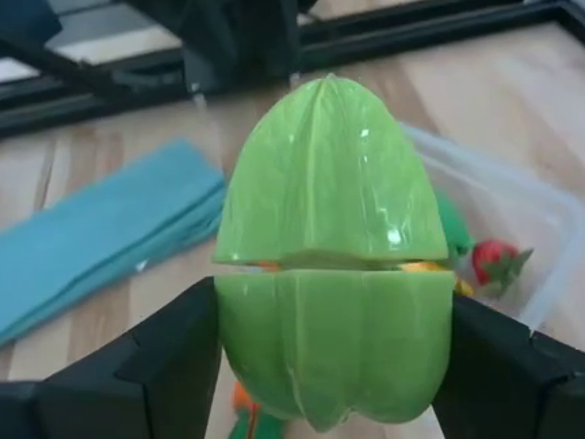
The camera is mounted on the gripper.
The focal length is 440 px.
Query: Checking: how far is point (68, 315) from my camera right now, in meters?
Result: Around 0.340 m
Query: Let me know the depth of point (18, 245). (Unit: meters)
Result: Around 0.368 m
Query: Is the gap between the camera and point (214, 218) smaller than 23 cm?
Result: No
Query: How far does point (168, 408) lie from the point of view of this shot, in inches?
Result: Around 2.6 in
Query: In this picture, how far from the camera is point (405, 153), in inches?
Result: Around 3.8 in
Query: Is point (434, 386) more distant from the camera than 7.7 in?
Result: No
